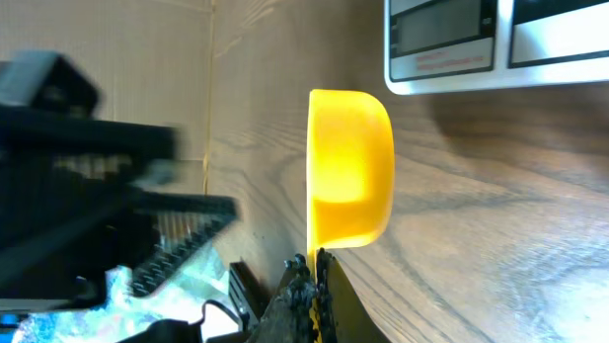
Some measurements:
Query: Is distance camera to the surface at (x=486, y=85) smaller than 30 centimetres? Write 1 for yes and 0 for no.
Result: 1
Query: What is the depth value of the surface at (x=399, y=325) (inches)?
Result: Maybe 8.2 inches.
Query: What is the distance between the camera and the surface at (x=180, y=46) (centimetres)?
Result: Looks like 78.5 centimetres.
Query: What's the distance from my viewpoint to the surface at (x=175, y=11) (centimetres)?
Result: Roughly 77.0 centimetres.
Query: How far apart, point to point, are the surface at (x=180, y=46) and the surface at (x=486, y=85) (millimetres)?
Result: That's roughly 798 millimetres.
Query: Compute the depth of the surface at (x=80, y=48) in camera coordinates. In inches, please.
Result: 27.5 inches, roughly.
